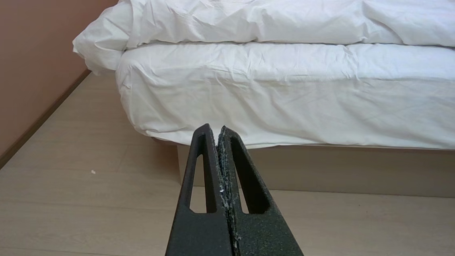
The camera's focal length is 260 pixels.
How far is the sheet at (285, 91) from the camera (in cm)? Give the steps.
Actual span ≈ 30.1 cm
Opposite edges: (285, 43), (285, 144)
Span in pixels = 144 − 43 = 101 px
Distance from the camera = focal length × actual span ÷ span in pixels = 260 × 30.1 ÷ 101 = 77.5 cm
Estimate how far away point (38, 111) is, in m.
1.46
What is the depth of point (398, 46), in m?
0.74
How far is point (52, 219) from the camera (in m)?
1.00
